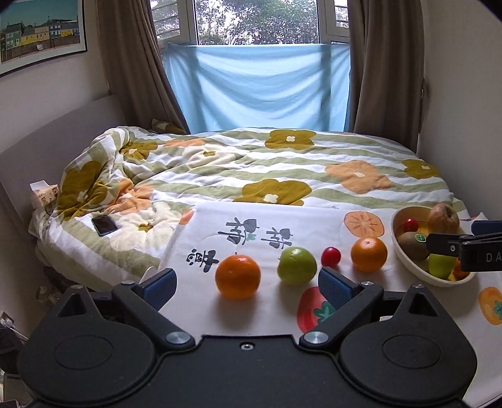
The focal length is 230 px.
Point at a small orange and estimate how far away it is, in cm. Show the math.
Pixel: (237, 276)
Endpoints: (215, 277), (260, 277)
Span in pixels = 260 - 215 = 45 px
Actual span ≈ 5.9 cm
Depth = focal length × actual span / span in pixels = 230 × 5.9 / 45 = 30.2 cm
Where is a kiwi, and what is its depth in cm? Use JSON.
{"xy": [412, 247], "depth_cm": 30.6}
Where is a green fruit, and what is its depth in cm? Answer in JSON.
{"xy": [297, 268], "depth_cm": 29.8}
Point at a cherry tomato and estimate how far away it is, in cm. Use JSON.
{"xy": [330, 258], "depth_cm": 33.0}
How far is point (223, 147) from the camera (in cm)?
118.3
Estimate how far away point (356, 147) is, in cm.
109.7
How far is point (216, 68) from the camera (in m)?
1.391
